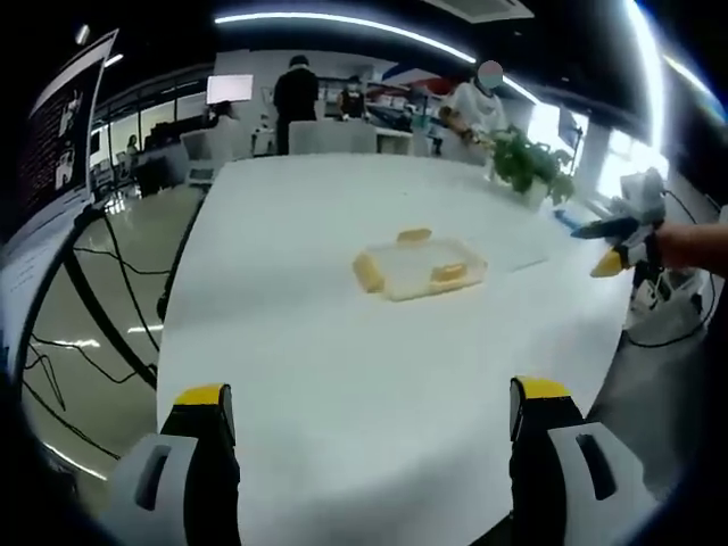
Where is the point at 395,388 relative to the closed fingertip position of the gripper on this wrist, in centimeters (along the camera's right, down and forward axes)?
(2.3, 5.3, 7.2)

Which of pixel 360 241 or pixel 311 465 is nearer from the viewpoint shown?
pixel 311 465

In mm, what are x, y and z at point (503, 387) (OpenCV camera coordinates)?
(134, 117, 199)

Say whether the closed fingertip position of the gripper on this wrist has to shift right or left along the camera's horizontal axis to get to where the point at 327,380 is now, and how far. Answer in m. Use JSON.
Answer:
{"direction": "left", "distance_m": 0.037}

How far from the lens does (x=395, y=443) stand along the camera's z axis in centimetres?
15.5

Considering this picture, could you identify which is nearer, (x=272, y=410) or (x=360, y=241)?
(x=272, y=410)

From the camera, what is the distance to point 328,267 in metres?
0.324

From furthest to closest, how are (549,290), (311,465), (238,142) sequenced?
(238,142) > (549,290) > (311,465)

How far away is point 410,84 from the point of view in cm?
422.9

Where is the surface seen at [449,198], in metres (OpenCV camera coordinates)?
(0.224, -0.211, 0.644)

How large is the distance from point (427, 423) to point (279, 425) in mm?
121

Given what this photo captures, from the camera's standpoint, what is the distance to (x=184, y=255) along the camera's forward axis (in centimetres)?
30.8

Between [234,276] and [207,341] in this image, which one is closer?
[207,341]

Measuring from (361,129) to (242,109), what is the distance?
12.125 feet

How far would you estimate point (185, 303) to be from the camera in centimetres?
23.5

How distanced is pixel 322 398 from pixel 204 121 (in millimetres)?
4963

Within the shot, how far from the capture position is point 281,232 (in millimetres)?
385

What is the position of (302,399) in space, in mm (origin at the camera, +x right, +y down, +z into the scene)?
(-59, 107, 177)

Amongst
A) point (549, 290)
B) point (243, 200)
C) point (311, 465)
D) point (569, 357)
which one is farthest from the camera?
point (243, 200)

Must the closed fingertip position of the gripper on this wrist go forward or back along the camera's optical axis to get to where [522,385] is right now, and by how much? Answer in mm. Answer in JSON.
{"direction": "back", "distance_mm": 36}

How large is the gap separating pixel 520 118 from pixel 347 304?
649.8 cm

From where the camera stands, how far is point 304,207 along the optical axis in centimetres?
47.6

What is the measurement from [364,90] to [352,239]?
5.122m

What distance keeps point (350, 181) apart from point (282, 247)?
1.254 ft

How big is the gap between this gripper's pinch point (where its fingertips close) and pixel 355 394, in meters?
0.084

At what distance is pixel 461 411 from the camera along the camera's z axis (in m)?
0.179

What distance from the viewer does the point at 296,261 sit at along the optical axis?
0.328 meters
